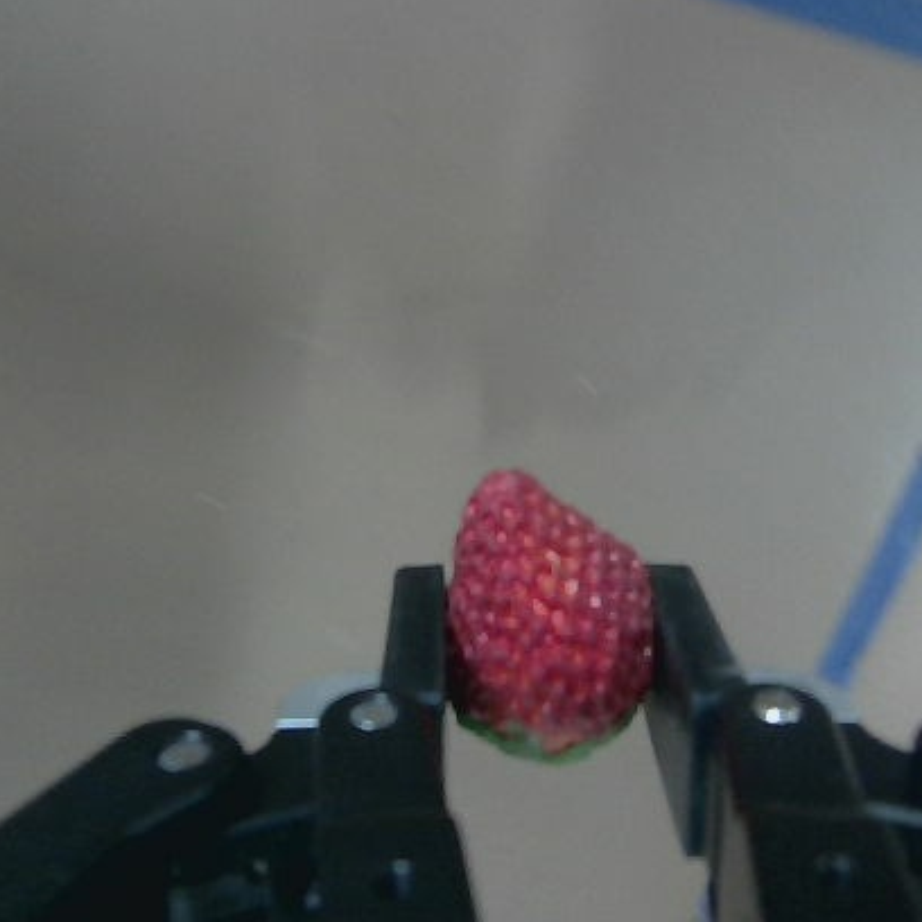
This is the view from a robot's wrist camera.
Side to side, the width of the strawberry located at 550,595 is about 1.0 in.
From the lens, the strawberry located at 550,595 is about 5.3 in away.
